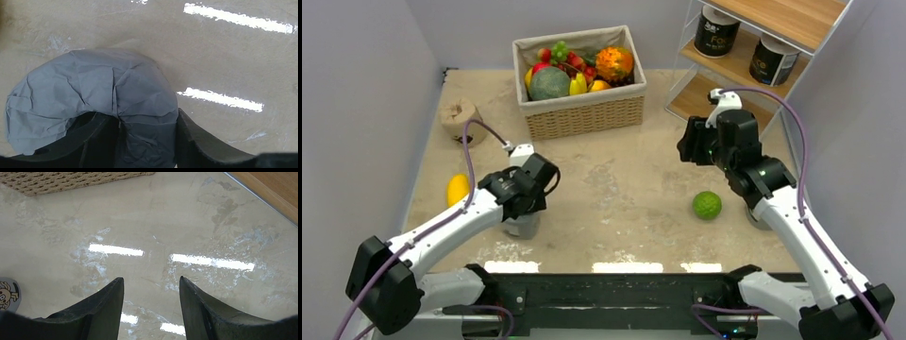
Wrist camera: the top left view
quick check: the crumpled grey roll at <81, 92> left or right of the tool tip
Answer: left
